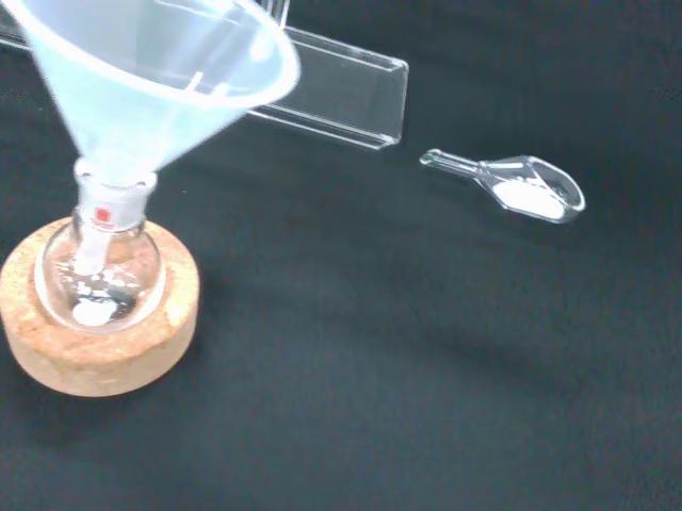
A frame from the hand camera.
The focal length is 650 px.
Let me know the depth of the cloth near (373, 373).
a: 6 cm
b: 32 cm
c: 10 cm
d: 18 cm
b

In this picture, how far from the camera is the small flask near (99, 279)?
a: 25 cm
b: 10 cm
c: 16 cm
a

How far back from the lens is the weighing funnel near (518, 188)?
a: 151 cm
b: 41 cm
c: 79 cm
b

Say which is nearer to the lens: the point at (97, 207) or the point at (52, 143).
a: the point at (52, 143)
b: the point at (97, 207)
b

I need to know which is nearer the camera, the point at (181, 100) or the point at (324, 202).
a: the point at (324, 202)
b: the point at (181, 100)
b

How far from the camera would you say the point at (450, 254) is?
a: 76 cm
b: 38 cm
b

